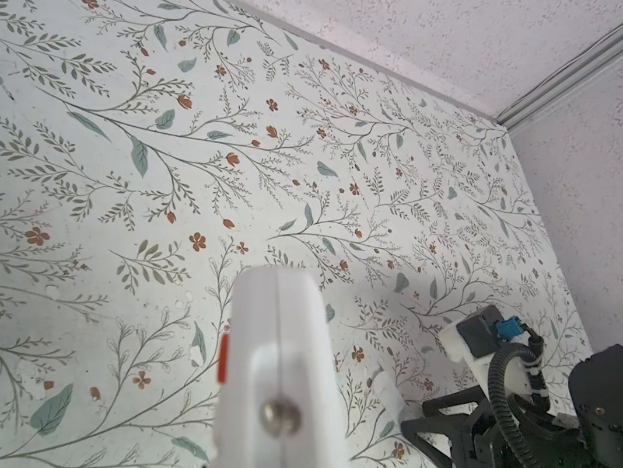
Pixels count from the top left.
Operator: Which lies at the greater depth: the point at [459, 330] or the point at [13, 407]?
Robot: The point at [459, 330].
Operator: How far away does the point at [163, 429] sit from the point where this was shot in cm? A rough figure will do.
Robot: 27 centimetres.
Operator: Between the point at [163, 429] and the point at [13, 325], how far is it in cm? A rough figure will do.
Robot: 12 centimetres.
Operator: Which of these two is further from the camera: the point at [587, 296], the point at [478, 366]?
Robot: The point at [587, 296].
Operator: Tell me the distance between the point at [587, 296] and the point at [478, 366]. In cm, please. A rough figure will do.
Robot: 59 centimetres.
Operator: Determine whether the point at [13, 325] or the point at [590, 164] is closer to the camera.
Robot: The point at [13, 325].
